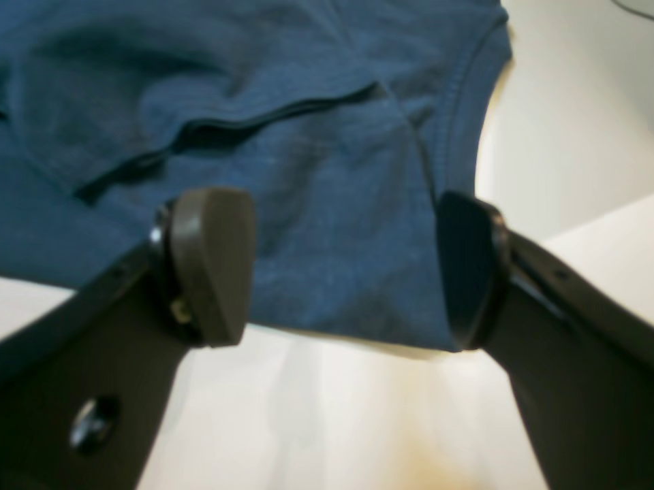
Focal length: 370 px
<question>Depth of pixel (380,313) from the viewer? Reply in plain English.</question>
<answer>Close to 19.1 centimetres.</answer>
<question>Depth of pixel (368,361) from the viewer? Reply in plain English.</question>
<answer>Close to 18.7 centimetres.</answer>
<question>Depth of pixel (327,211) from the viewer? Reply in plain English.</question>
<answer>Close to 19.6 centimetres.</answer>
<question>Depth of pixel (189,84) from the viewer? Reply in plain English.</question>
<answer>Close to 19.5 centimetres.</answer>
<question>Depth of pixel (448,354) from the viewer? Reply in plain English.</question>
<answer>Close to 19.2 centimetres.</answer>
